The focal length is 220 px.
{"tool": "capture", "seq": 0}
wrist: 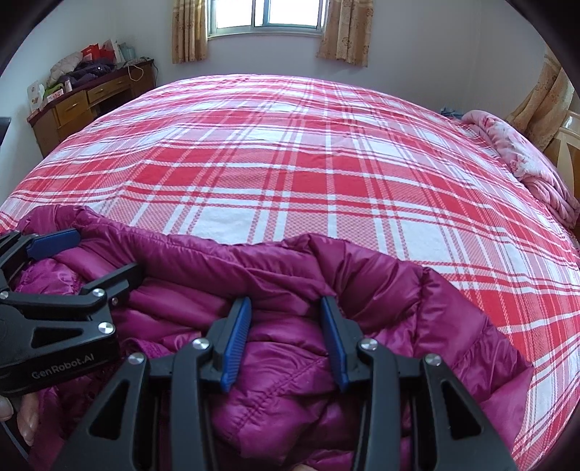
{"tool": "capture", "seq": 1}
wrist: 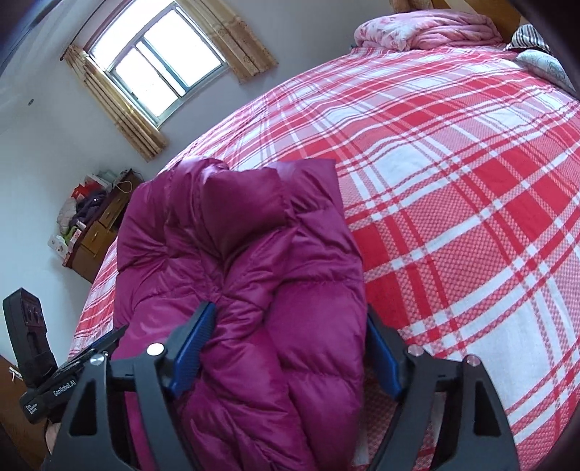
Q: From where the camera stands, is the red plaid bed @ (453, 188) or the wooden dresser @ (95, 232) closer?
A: The red plaid bed.
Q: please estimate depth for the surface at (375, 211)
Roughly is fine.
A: ~15 cm.
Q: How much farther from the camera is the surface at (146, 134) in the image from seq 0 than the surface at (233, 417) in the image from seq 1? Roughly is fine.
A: 21 cm.
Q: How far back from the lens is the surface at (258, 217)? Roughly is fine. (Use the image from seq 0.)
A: ~16 cm.
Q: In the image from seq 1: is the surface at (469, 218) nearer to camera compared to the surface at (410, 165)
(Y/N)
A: Y.
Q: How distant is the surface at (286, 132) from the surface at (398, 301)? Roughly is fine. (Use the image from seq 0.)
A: ~26 cm.
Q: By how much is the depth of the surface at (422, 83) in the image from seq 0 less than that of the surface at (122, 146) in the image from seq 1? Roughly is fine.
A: 68 cm.
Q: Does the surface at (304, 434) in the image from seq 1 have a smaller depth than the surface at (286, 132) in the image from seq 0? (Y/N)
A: Y.
